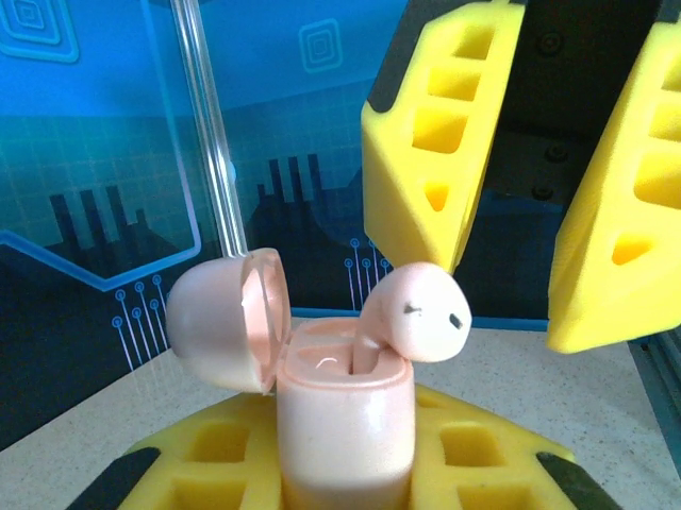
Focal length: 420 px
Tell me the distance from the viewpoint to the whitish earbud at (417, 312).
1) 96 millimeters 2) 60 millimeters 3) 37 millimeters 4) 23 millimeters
2
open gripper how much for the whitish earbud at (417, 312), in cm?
1.8 centimeters
